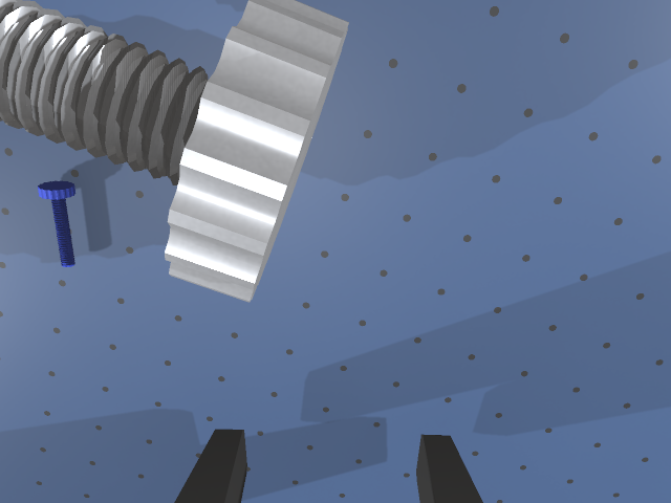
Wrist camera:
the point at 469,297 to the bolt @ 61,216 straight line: 4 inches
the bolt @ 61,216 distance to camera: 4 inches
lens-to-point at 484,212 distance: 4 inches
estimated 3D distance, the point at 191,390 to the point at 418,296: 3 inches
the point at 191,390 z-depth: 5 inches
